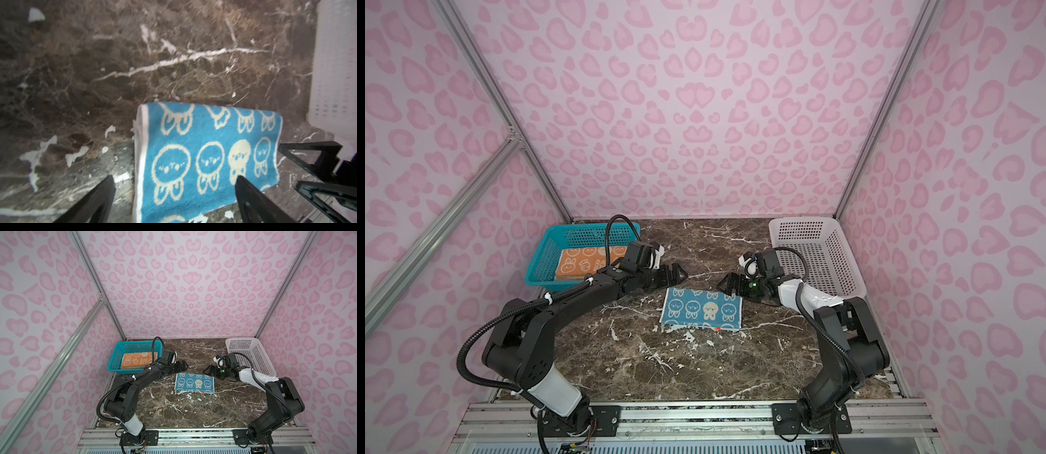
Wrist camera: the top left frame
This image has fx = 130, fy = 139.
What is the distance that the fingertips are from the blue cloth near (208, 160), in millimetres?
90

